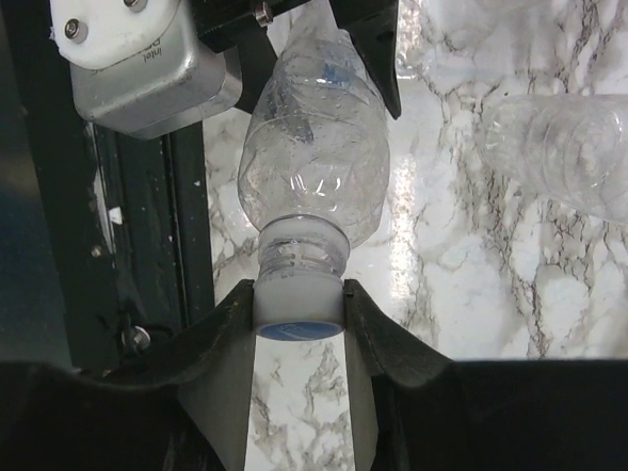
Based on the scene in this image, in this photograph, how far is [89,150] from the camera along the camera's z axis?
37.5cm

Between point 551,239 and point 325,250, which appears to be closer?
point 325,250

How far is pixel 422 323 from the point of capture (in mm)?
406

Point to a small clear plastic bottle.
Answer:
(314, 172)

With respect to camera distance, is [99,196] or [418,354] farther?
[99,196]

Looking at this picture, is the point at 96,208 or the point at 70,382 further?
the point at 96,208

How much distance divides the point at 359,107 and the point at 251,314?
0.099 metres

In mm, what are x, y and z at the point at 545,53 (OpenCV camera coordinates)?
(182, -143, 322)

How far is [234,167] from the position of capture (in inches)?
14.65

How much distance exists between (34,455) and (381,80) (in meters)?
0.205

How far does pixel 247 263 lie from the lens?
0.401 m

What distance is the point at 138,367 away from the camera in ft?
0.245

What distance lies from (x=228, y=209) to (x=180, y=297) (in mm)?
112

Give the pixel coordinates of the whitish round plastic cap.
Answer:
(298, 313)

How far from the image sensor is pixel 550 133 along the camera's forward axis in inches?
8.85

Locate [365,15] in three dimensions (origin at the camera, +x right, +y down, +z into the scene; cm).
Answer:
(1.8, -7.5, 14.2)

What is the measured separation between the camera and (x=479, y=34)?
32.2 cm

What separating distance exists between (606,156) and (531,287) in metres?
0.221

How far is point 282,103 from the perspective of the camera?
0.160 meters
